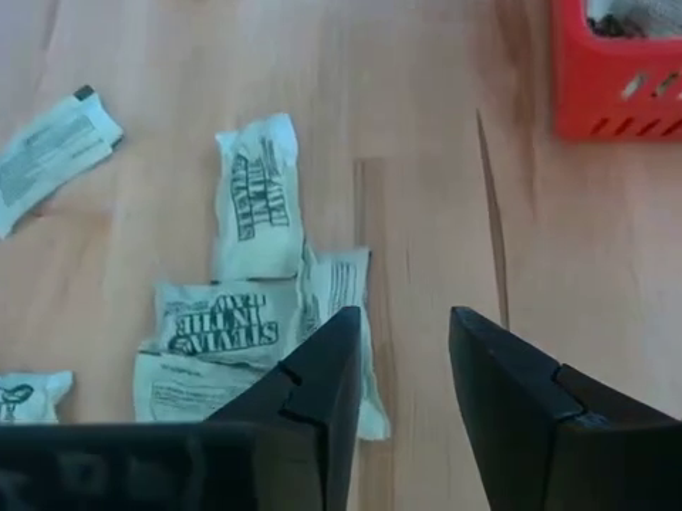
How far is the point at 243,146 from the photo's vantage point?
16.4cm

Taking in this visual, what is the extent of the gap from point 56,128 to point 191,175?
0.186 ft

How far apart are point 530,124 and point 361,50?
0.228 ft

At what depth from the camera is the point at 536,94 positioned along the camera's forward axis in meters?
0.156

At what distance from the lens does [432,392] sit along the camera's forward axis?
0.131m

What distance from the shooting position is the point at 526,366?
0.073m

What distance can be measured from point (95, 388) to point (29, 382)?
0.020 m

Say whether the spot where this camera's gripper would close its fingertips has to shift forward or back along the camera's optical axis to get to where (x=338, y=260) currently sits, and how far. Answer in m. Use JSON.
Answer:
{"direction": "forward", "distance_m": 0.031}

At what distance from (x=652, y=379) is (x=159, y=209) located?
165 mm

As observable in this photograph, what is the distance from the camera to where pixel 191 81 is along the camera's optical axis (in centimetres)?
18.4

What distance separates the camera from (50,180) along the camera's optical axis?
17.7 cm

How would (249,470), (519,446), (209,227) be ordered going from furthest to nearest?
(209,227)
(519,446)
(249,470)

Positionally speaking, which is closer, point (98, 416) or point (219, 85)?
point (98, 416)

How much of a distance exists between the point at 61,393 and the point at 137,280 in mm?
41

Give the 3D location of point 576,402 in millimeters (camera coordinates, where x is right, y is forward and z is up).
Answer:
(32, 61, -20)

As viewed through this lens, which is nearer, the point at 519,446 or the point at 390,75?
the point at 519,446

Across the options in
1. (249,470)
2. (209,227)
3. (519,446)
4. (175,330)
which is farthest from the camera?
(209,227)

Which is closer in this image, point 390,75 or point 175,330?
point 175,330

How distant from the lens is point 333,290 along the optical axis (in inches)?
5.26

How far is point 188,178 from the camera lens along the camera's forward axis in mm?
170

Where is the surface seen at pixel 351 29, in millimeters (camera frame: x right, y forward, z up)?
(4, 179, 88)

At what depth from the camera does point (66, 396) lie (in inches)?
5.93

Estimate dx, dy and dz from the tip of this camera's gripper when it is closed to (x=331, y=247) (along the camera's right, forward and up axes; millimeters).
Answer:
(-20, 43, 21)

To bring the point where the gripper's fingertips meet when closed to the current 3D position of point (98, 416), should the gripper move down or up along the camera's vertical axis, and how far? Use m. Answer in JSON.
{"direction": "down", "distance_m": 0.032}

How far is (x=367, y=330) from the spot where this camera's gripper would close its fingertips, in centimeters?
3.2

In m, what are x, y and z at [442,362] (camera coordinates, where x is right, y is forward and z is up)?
(0.030, 0.133, -0.031)

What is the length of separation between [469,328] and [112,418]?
0.116m
